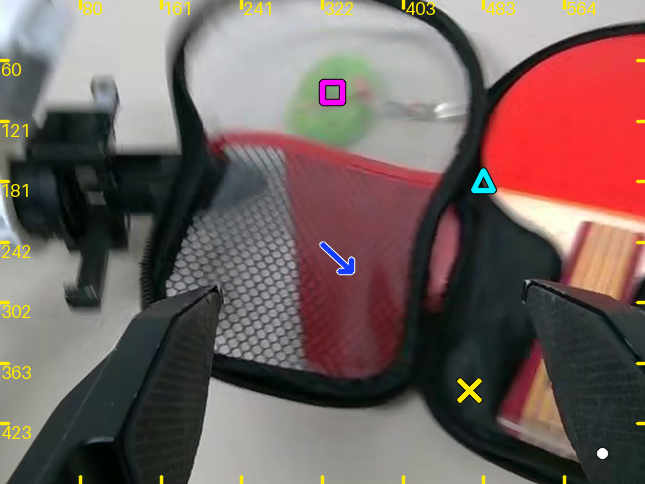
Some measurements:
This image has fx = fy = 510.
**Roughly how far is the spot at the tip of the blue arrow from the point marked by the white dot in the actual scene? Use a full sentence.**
distance from the spot at the tip of the blue arrow to the point marked by the white dot is roughly 17.9 cm

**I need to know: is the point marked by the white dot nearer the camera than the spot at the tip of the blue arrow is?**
yes

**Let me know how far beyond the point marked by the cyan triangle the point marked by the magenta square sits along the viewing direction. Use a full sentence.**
In this image, the point marked by the magenta square is behind the point marked by the cyan triangle by roughly 7.7 cm.

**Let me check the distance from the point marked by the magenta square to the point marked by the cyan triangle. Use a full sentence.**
The real-world distance between the point marked by the magenta square and the point marked by the cyan triangle is approximately 12.9 cm.

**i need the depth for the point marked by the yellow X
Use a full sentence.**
The point marked by the yellow X is at a depth of 20.7 cm.

